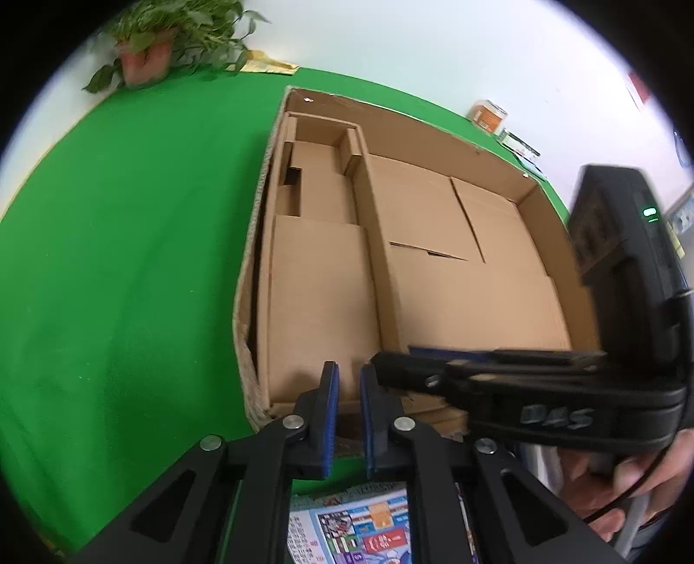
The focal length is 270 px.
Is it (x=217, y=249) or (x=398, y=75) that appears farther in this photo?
(x=398, y=75)

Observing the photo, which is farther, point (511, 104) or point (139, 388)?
point (511, 104)

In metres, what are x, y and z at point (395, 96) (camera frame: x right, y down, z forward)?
(0.119, -0.511, 0.528)

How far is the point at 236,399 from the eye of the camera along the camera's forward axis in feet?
0.555

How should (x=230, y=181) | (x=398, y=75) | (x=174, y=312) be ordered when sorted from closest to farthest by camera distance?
(x=174, y=312) → (x=230, y=181) → (x=398, y=75)

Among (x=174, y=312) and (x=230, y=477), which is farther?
(x=174, y=312)

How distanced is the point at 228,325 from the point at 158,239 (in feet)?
0.403

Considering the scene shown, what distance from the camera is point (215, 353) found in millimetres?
180

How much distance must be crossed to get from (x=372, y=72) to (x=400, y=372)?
0.716m

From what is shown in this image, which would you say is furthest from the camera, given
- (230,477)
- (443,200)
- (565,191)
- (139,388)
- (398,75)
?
(565,191)

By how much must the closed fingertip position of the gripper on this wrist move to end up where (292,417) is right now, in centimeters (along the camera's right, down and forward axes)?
(-1.8, 0.5, -4.9)

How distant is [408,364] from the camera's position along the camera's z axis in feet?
0.379

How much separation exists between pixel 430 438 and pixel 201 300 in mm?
197

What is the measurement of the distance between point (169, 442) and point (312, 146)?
0.303 m

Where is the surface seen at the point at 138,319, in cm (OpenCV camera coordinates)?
(-17.3, 1.7, 17.0)

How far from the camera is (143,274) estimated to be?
7.41 inches

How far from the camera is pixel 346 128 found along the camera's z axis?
0.248 m

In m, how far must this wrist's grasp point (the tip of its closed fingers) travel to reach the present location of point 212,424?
0.112

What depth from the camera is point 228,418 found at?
0.529 feet

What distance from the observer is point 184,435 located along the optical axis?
144 mm

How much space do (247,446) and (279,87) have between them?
599 mm

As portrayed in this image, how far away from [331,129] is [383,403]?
0.891ft

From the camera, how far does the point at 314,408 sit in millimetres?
91

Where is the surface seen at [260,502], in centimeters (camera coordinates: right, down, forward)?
(-2.1, 4.8, 4.7)

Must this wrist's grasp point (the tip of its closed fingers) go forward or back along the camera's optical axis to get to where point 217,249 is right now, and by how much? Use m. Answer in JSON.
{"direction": "forward", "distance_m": 0.091}

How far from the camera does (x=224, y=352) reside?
0.182 m

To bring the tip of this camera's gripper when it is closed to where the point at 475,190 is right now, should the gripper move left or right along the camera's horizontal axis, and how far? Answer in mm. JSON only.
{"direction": "right", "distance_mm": 198}
